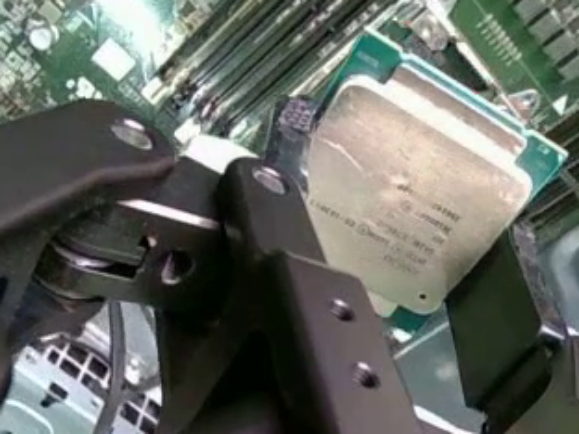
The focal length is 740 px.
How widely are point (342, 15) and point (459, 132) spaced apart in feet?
0.535

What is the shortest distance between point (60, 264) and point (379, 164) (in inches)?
2.53

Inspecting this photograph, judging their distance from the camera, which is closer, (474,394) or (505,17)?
(474,394)

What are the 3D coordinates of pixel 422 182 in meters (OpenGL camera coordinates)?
(0.026, 0.006, -0.142)

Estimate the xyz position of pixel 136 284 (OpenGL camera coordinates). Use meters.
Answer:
(-0.022, -0.010, -0.106)

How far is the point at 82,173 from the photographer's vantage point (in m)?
0.095

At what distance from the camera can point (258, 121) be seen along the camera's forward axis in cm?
31.4

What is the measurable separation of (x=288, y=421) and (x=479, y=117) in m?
0.080

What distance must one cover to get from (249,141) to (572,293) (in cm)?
15.0

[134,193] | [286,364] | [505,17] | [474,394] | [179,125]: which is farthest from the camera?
[179,125]

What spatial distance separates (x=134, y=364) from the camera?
40.3cm

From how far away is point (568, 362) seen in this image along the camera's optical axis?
0.117m

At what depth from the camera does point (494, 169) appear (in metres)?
0.139

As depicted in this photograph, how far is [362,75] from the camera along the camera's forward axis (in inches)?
5.33

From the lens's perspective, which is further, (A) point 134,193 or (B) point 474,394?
(B) point 474,394

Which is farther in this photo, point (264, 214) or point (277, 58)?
point (277, 58)

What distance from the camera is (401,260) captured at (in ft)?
0.496

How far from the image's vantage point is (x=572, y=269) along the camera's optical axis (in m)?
0.313

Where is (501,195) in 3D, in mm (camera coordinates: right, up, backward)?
(41, 4, -141)

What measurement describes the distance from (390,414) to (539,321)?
0.204 ft

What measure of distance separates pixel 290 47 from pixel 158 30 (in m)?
0.052

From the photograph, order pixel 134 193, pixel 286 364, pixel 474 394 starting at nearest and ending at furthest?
pixel 286 364 → pixel 134 193 → pixel 474 394

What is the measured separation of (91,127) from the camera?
0.105 meters
